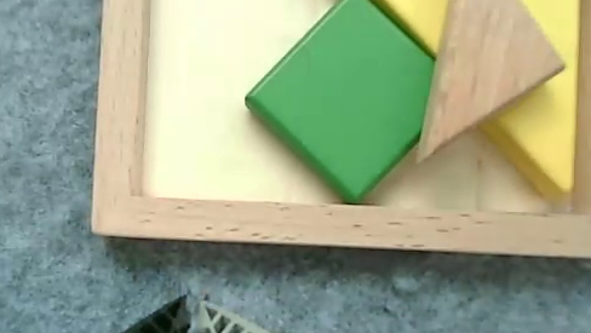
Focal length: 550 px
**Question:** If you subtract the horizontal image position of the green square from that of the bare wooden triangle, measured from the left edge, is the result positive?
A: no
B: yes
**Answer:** B

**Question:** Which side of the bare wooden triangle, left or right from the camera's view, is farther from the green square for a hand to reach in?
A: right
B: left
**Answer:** A

